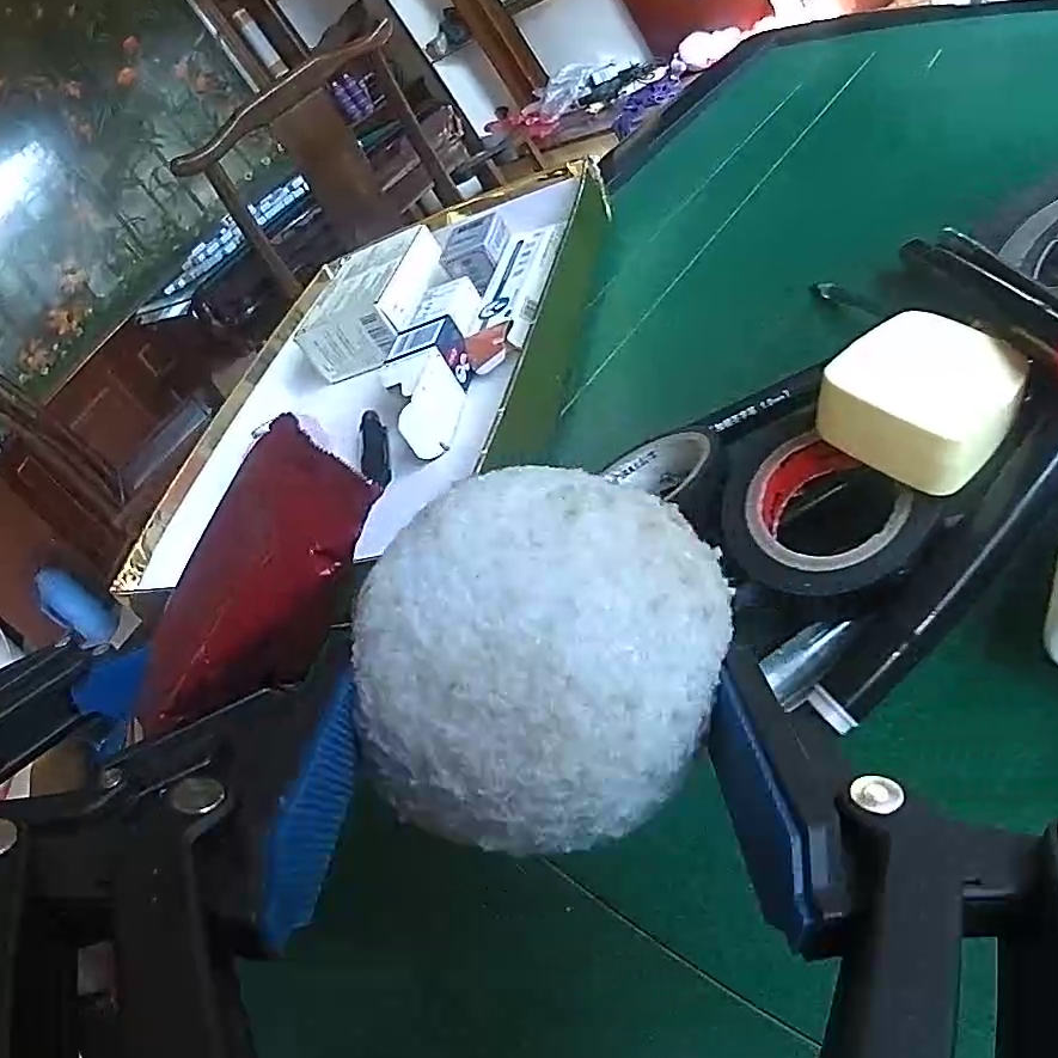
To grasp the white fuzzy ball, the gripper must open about 2.1 inches.
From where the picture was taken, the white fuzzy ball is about 3.8 inches away.
